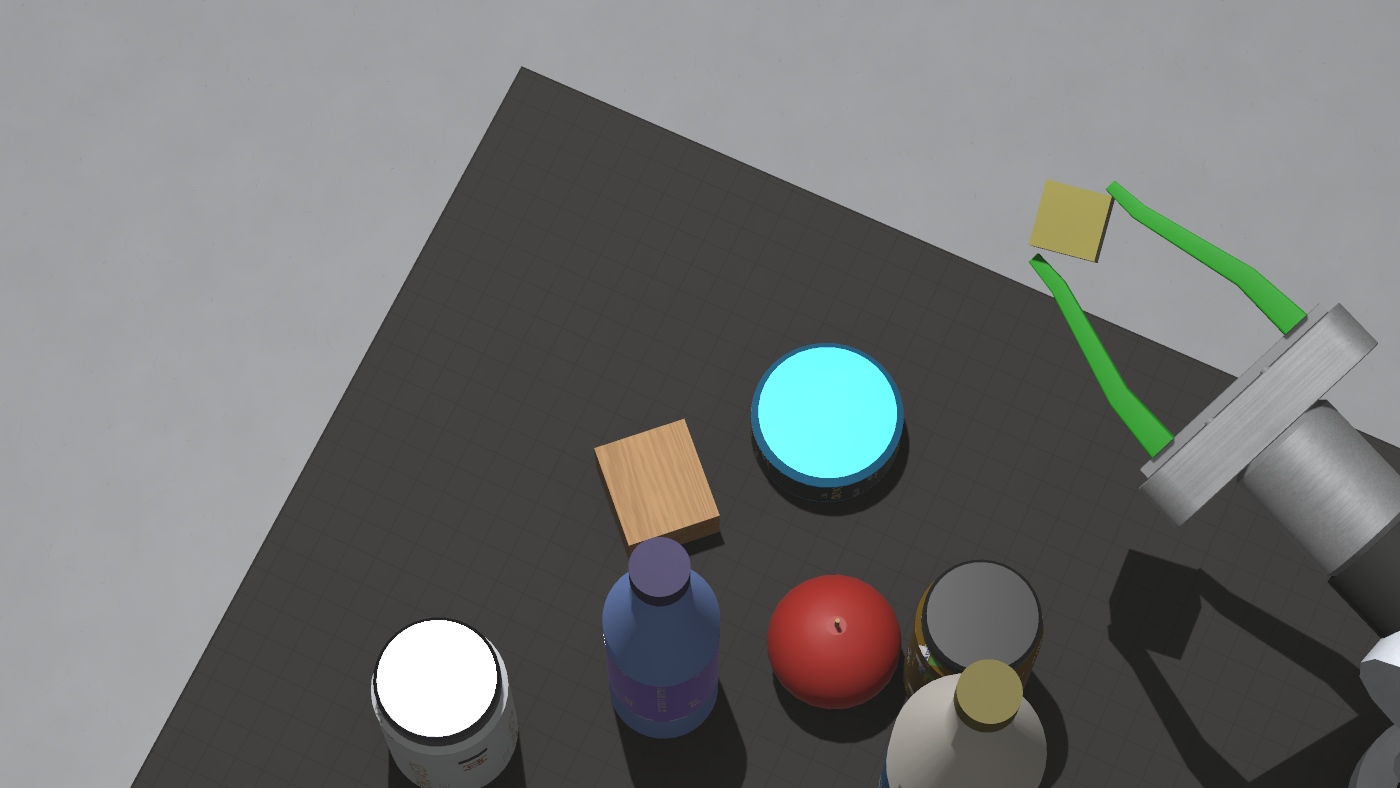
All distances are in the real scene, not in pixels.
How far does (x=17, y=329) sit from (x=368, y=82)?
377 mm

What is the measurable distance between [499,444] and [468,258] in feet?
0.377

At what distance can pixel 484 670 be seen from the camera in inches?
63.52

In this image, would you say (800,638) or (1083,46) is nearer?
(800,638)

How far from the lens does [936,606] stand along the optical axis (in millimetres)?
1620

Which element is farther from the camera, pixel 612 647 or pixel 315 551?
pixel 315 551

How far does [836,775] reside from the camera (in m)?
1.719

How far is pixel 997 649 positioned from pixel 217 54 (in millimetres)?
1405

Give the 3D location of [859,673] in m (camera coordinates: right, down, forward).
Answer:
(0.085, 0.149, 1.678)

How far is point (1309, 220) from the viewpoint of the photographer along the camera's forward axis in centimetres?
276.4

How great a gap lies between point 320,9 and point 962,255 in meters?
0.616

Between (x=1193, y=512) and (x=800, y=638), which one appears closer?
(x=1193, y=512)

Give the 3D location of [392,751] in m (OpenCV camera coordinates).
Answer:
(-0.163, 0.190, 1.676)

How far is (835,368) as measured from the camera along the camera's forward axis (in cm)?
176.0

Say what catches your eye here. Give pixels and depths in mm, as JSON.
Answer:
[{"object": "can", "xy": [826, 422], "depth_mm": 1749}, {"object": "block", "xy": [657, 486], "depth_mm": 1741}]

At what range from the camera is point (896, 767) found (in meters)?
1.528

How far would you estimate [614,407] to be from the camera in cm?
178.9

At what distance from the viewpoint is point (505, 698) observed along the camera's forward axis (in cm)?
162.8
